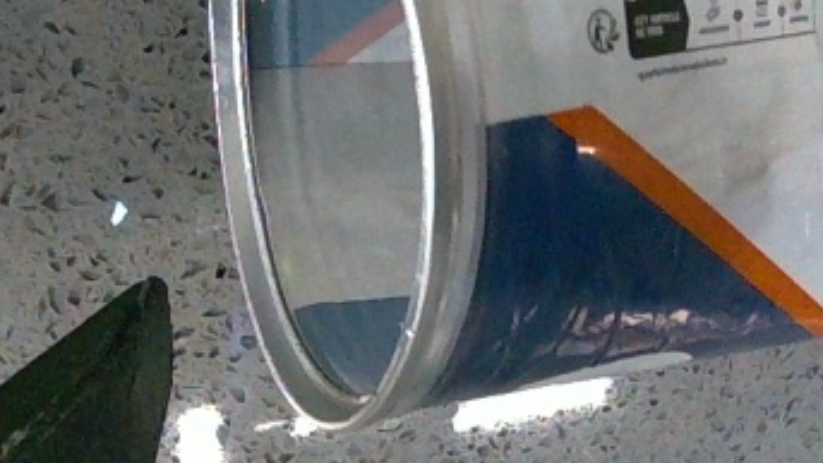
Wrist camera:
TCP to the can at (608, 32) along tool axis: 1.4 cm
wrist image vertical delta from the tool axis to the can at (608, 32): up: 2.7 cm
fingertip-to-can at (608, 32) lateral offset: right: 0.6 cm
